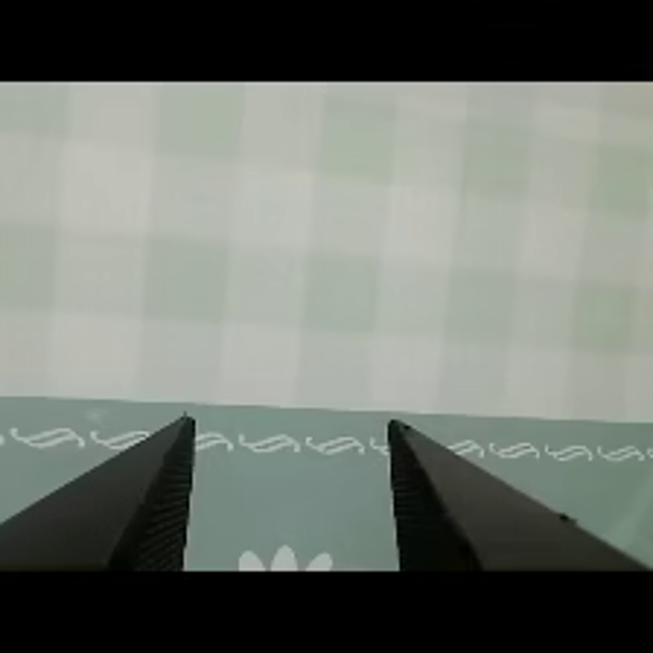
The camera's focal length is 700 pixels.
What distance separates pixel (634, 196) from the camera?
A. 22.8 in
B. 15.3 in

B

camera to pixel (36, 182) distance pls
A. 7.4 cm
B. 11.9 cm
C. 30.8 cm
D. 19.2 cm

C

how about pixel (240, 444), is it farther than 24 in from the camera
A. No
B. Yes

A

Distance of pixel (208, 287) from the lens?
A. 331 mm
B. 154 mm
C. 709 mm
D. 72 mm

A

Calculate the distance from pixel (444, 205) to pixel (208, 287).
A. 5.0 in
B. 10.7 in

A

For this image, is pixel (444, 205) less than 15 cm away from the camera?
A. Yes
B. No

B

